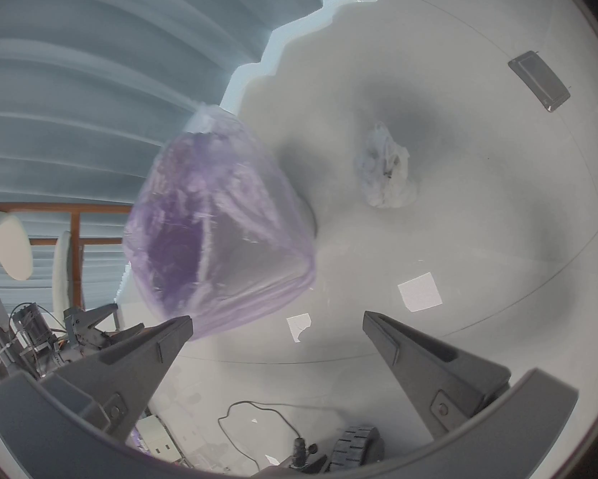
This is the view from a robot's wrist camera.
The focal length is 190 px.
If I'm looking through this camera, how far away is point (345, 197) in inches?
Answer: 12.9
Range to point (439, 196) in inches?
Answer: 9.6
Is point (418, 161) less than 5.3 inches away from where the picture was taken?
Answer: no
